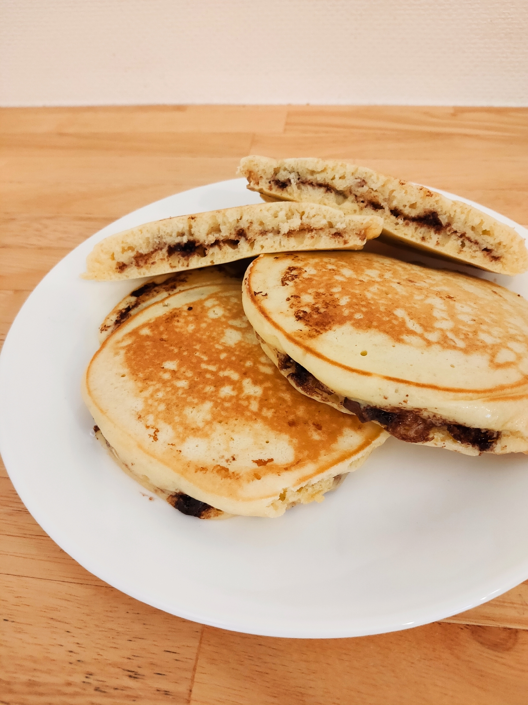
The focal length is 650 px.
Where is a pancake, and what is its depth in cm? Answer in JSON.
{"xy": [215, 407], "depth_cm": 24.7}
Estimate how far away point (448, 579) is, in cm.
20.4
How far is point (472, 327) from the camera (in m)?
0.252
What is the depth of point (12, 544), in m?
0.253
